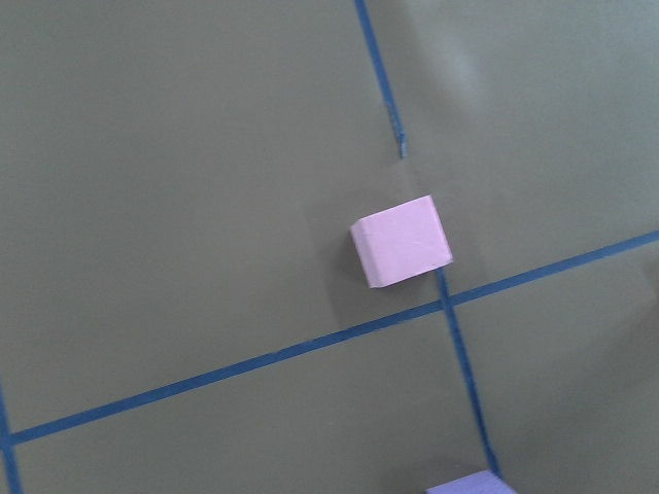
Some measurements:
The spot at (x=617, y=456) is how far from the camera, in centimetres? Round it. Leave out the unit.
46
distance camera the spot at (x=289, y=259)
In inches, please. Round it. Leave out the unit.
17
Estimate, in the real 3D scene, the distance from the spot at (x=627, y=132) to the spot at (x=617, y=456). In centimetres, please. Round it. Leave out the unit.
33
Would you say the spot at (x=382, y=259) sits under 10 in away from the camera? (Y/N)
N
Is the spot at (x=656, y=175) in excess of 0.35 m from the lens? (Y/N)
Y
